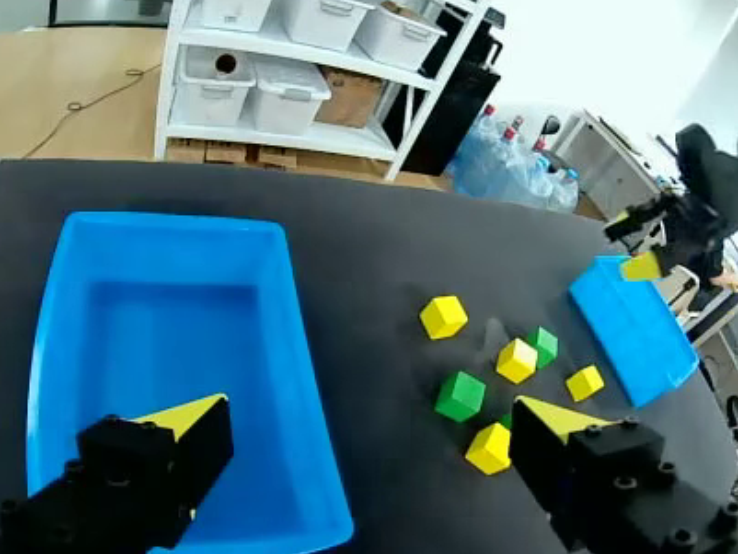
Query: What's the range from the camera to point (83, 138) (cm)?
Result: Approximately 123 cm.
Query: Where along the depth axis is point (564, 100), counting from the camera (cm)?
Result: Around 218 cm.
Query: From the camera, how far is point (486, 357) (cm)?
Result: Approximately 39 cm.
